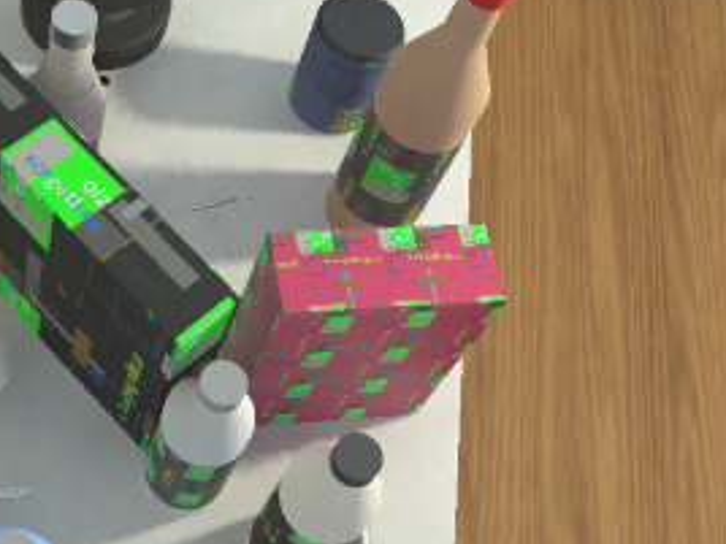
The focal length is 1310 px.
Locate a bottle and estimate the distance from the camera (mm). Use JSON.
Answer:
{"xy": [318, 510], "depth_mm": 811}

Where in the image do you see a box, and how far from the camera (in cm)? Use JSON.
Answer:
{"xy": [55, 228], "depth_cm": 82.7}

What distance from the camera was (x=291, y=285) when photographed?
825mm

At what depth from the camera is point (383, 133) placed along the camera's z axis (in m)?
0.964

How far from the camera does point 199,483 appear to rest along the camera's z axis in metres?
0.879

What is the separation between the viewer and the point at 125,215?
82.8 centimetres

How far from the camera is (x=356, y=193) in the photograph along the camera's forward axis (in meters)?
1.033

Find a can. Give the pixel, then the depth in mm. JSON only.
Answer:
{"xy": [345, 60], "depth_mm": 1043}

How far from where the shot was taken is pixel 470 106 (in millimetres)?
930
